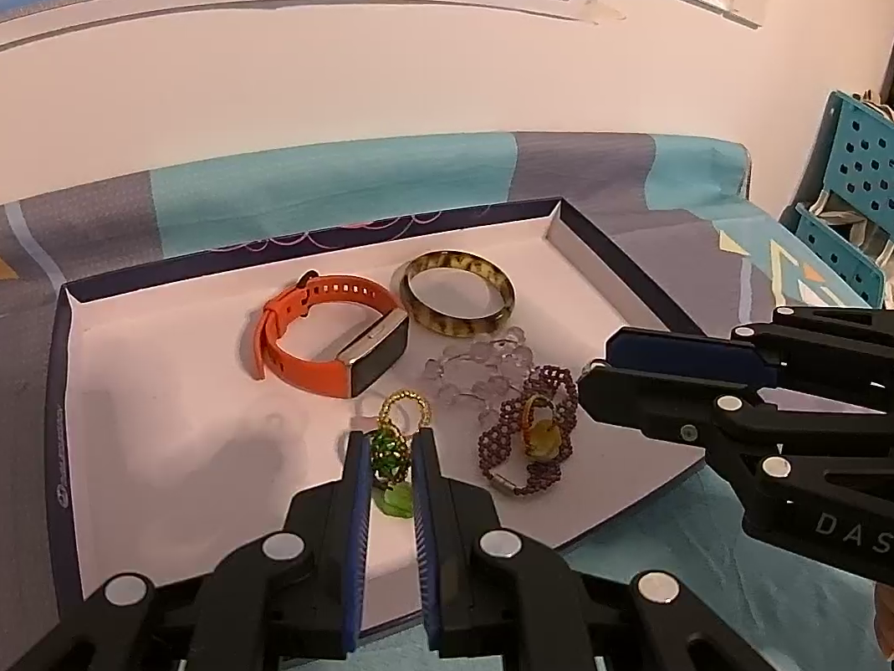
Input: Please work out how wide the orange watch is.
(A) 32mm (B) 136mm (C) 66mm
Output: (C)
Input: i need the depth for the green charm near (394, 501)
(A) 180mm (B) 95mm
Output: (A)
